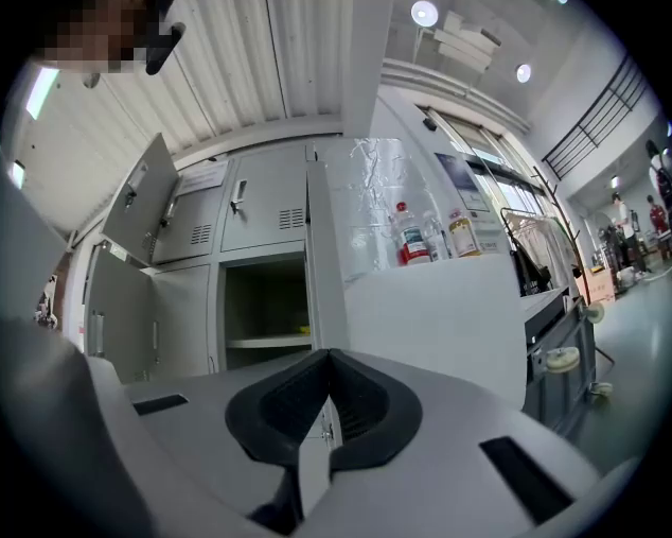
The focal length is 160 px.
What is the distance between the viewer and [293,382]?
0.070 meters

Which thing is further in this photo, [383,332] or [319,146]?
[319,146]

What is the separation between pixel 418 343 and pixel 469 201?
137.8 centimetres

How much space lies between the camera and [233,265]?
1.312ft

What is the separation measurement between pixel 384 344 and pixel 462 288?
0.764 feet

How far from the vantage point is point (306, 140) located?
121.8 centimetres

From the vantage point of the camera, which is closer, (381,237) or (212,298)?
(212,298)

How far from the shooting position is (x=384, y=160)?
1.977ft

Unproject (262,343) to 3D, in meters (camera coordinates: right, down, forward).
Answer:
(-0.178, 0.180, 0.347)

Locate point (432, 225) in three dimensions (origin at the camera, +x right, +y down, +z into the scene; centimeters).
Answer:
(29.7, -13.3, 44.0)

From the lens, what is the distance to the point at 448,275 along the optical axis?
33.4 cm

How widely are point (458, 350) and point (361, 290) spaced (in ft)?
0.854

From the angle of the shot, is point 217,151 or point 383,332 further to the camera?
point 217,151

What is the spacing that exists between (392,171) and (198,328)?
2.800ft

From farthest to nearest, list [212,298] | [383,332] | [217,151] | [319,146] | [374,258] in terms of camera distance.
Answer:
[217,151]
[319,146]
[374,258]
[212,298]
[383,332]

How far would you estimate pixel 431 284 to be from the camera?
0.327m

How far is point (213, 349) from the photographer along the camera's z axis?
12.36 inches

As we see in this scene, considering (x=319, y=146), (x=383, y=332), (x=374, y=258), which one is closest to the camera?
(x=383, y=332)

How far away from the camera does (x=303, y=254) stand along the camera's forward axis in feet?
1.332

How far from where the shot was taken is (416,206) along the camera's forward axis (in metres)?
0.515

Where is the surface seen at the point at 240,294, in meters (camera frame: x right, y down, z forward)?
(-0.314, 0.083, 0.474)

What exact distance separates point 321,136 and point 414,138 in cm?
95.2

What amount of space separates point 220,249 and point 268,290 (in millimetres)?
361
